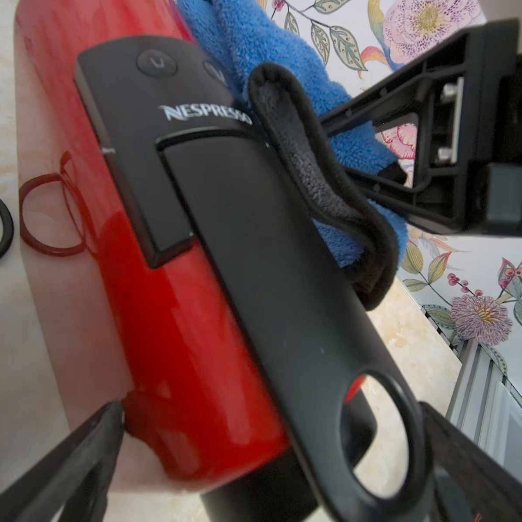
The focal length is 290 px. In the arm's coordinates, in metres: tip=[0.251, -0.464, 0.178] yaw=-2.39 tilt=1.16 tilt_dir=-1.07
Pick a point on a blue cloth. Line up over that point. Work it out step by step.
Blue cloth: at (235, 33)
Where the gripper would land: (154, 453)
Error right in the picture ≈ -0.042 m (as if seen from straight overhead; perspective puts the point's pixel right of the landing spot)
Error up in the picture ≈ 0.124 m
Picture right, in the arm's axes = (cos(yaw), sin(yaw)) = (cos(-2.39), sin(-2.39)) = (-0.731, -0.683)
Picture up, in the arm's axes = (-sin(yaw), cos(yaw)) = (0.683, -0.731)
Move = error right × picture right + error up × picture up = -0.042 × (-0.731, -0.683) + 0.124 × (0.683, -0.731) = (0.115, -0.062) m
New position = tip + move = (0.251, -0.464) + (0.115, -0.062) = (0.366, -0.526) m
Length of the move = √(0.115² + (-0.062)²) = 0.131 m
Lined up before the move (within 0.02 m)? 0.131 ≥ 0.02, so no
